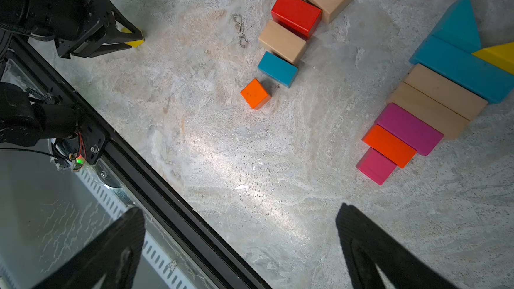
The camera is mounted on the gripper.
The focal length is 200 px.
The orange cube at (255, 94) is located 21.0 centimeters from the end effector's fingertips.
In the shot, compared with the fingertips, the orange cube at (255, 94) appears higher.
